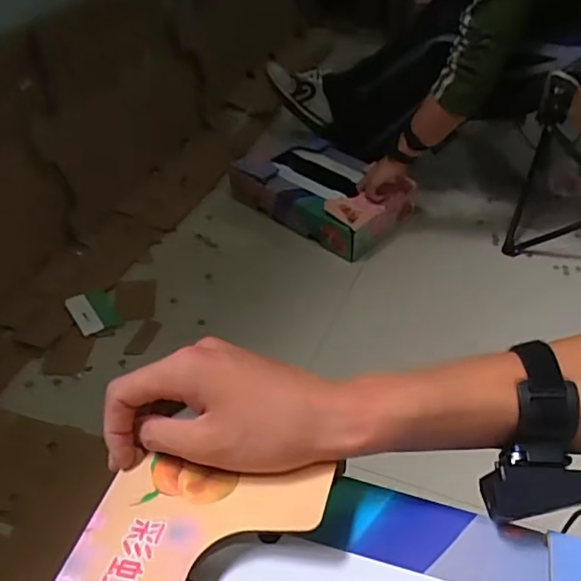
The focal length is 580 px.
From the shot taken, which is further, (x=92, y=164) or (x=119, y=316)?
(x=92, y=164)

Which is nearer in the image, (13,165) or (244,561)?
(244,561)

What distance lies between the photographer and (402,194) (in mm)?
1422

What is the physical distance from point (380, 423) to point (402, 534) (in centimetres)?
7.6

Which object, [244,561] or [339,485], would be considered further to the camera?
[339,485]

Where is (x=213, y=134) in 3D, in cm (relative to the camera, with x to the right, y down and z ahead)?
(-20.5, -42.3, 167.5)

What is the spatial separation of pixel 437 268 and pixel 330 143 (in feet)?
1.43

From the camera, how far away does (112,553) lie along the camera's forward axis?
31.2 centimetres

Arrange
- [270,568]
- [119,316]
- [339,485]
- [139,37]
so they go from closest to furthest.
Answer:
[270,568]
[339,485]
[119,316]
[139,37]

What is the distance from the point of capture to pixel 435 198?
150.5cm

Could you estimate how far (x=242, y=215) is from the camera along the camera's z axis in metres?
1.48

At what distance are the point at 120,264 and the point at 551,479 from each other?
4.059ft

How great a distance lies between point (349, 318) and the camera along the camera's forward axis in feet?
4.33

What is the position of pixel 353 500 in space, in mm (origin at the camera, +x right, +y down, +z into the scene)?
(39, 132, 351)

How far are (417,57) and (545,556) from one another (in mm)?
1213

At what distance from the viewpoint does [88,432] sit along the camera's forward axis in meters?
1.01

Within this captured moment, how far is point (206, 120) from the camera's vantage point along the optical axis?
170.0 cm

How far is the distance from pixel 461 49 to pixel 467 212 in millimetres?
469

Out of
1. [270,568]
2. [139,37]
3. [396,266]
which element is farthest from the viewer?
[139,37]

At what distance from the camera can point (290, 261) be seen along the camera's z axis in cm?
134.2

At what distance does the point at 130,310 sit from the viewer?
48.93 inches

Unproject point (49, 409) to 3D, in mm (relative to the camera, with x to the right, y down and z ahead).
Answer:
(-419, 211, 1052)

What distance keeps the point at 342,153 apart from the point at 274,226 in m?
0.28
